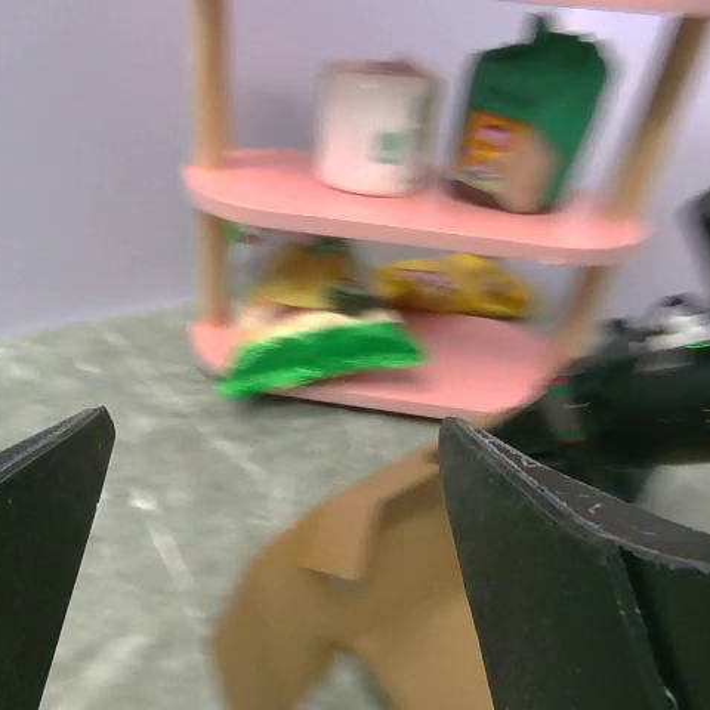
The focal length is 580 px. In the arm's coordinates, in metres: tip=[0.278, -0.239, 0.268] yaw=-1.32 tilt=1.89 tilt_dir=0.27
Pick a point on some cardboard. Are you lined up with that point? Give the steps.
Cardboard: pixel (286, 621)
Where the gripper would land if it went straight down: below the image
Gap right in the image ~ 0.014 m
Gap up in the image ~ 0.074 m
Image right, in the arm's axes = (cos(yaw), sin(yaw)) = (cos(-1.32), sin(-1.32)) = (0.248, -0.969)
Image up, in the arm's axes = (-sin(yaw), cos(yaw)) = (0.969, 0.248)
Move = gap right * image right + gap up * image up = 0.014 * (0.248, -0.969) + 0.074 * (0.969, 0.248) = (0.075, 0.005) m
Target = tip + move = (0.278, -0.239) + (0.075, 0.005) = (0.353, -0.234) m
Distance to move = sqrt(0.075**2 + 0.005**2) = 0.075 m
Lined up (within 0.02 m)? 0.075 >= 0.02, so no
